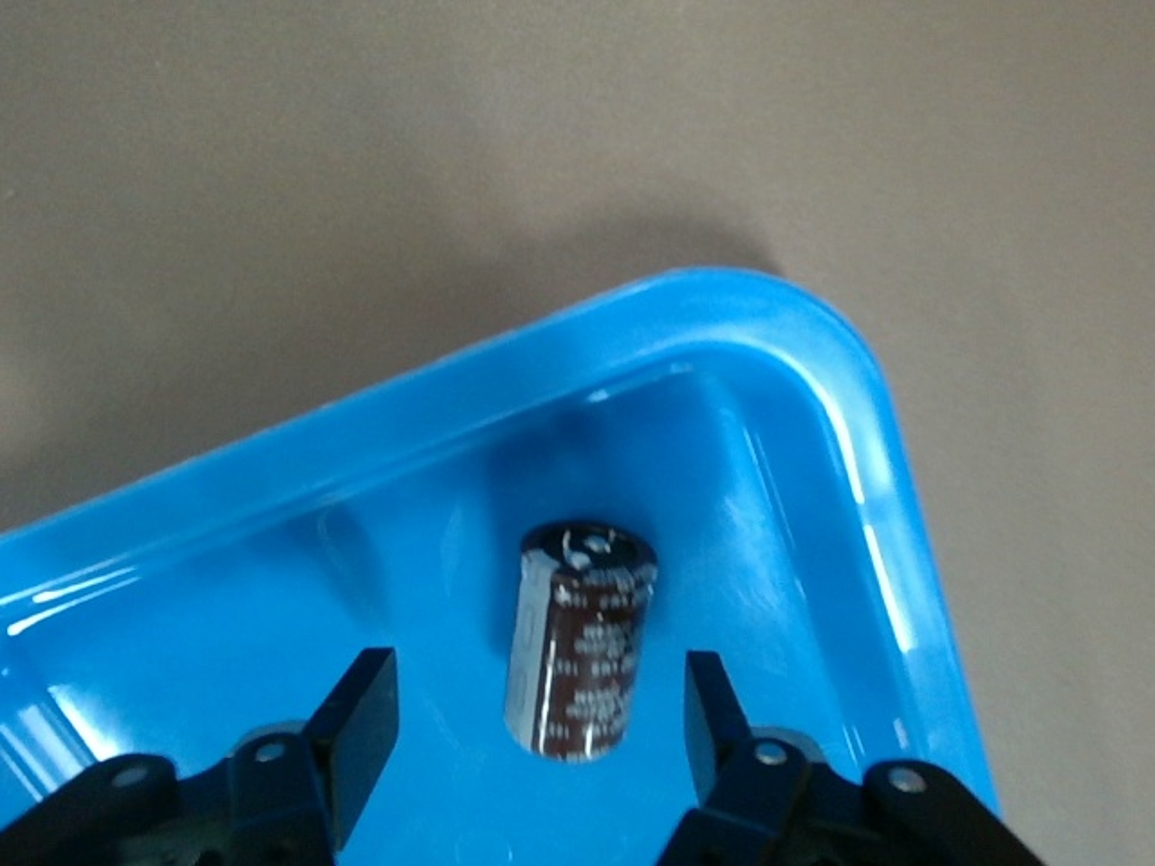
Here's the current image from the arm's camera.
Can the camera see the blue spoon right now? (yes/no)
no
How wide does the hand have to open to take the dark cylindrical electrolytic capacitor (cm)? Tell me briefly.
Approximately 2.7 centimetres.
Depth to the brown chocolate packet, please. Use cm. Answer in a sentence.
I'd need a view that shows the brown chocolate packet, and this one doesn't.
